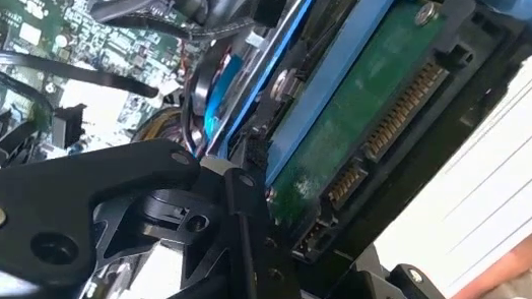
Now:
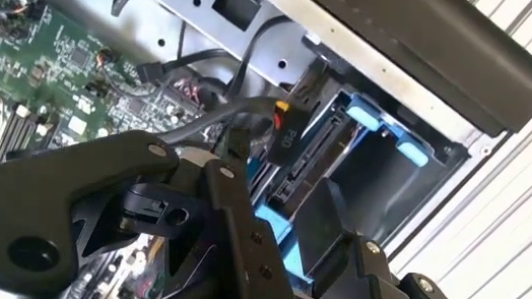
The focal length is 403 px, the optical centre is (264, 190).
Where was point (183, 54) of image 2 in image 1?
out of view
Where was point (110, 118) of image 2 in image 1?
[67, 23]
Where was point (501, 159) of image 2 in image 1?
hidden
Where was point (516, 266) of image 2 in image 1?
[508, 167]
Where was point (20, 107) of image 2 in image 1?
out of view
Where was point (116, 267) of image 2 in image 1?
hidden
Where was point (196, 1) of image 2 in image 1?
out of view
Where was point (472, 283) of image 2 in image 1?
[464, 186]
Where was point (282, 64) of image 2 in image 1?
out of view
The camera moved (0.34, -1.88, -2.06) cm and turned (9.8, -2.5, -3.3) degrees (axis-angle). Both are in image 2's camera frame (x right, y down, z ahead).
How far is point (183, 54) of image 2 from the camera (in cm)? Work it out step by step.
Match in image 1: out of view, so can't triangulate
Depth ≈ 31.3 cm
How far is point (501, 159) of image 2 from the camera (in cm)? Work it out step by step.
Match in image 1: hidden, so can't triangulate
Depth ≈ 35.6 cm
